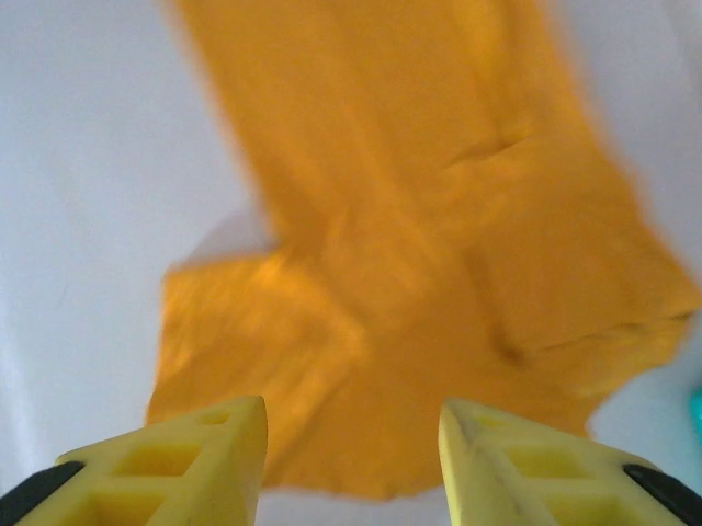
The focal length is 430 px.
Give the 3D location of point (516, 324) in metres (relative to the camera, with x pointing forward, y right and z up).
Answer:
(0.347, 0.135, -0.050)

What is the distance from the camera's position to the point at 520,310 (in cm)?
35.0

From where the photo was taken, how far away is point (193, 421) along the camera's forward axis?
0.244ft

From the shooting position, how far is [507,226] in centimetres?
35.5

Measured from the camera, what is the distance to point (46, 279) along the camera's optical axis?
9.83 inches

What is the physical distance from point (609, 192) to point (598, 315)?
0.115 m

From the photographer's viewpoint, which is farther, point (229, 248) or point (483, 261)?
point (483, 261)

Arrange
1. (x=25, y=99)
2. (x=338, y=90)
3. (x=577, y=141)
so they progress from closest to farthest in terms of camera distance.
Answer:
(x=25, y=99) < (x=338, y=90) < (x=577, y=141)

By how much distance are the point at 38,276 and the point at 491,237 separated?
31.5cm

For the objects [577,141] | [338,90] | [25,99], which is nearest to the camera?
[25,99]

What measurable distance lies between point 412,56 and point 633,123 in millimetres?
248

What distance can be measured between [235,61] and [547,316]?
314mm

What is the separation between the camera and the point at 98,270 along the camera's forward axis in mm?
259

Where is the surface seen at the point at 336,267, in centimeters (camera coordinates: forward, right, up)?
(30.3, -0.9, -0.3)

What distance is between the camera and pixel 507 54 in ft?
1.230

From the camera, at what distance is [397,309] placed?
0.314m

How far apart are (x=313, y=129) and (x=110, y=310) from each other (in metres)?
0.180

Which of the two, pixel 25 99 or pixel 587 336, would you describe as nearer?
pixel 25 99

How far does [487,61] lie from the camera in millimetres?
369

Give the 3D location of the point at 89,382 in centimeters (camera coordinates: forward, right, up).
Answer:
(24.9, -15.2, -7.0)

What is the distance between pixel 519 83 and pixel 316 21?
0.183 m

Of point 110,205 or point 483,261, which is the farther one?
point 483,261

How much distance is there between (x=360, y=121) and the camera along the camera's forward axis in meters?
0.325
